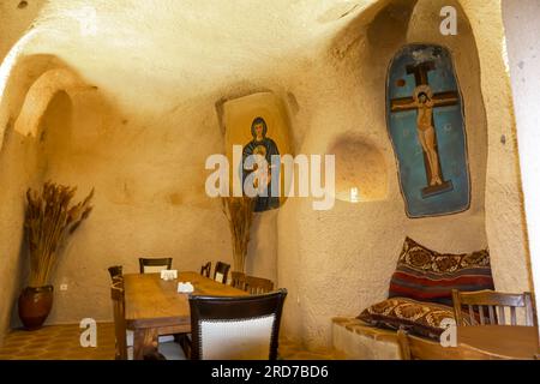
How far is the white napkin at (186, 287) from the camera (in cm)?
243.0
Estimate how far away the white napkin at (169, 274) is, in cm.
320.3
